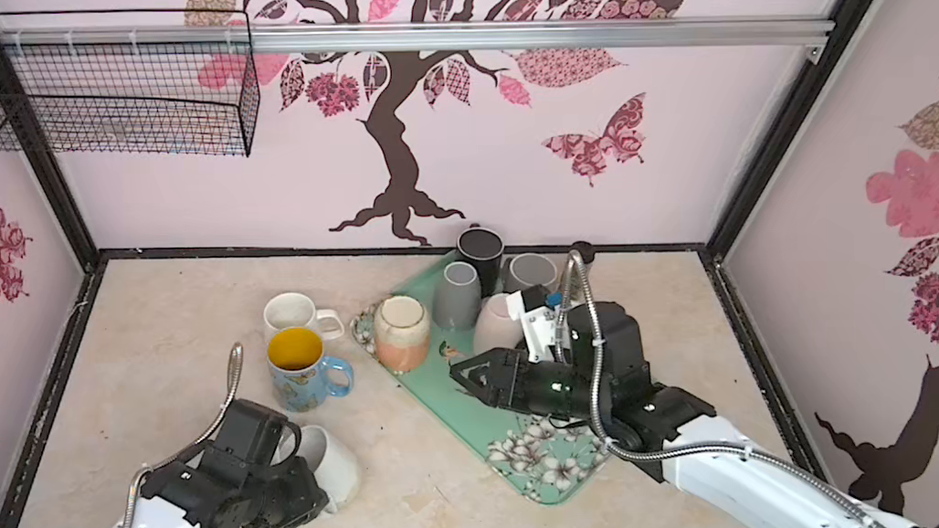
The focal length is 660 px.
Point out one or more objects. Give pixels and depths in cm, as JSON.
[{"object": "black mug", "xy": [480, 245], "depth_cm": 111.1}, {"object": "black wire basket", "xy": [94, 70], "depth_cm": 94.9}]
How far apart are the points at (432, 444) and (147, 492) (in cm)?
49.5
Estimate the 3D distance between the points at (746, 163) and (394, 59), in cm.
65.0
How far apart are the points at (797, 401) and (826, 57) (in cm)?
53.1
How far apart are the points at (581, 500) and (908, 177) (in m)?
0.587
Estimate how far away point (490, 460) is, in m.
0.956
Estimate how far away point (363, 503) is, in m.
0.924
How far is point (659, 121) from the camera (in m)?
1.106
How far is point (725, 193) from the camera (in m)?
1.209
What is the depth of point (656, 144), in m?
1.143
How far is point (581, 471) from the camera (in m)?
0.949
